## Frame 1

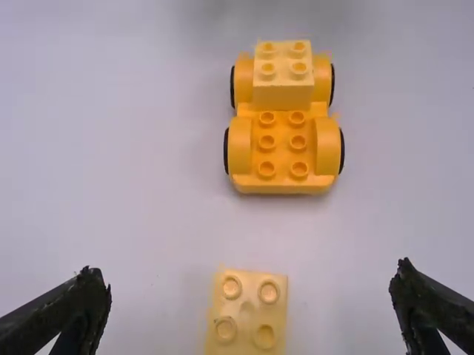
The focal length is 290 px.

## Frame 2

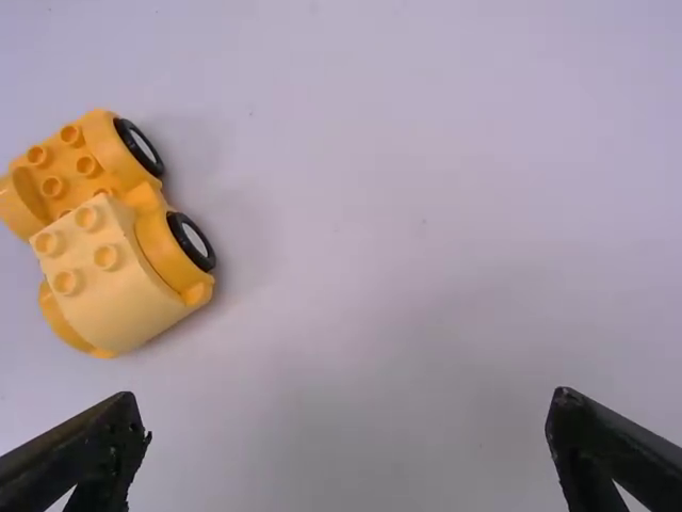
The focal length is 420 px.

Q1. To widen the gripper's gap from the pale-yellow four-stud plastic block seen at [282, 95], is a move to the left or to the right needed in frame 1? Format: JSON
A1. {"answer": "left"}

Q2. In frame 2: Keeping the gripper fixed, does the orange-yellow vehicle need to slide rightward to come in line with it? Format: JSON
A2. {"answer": true}

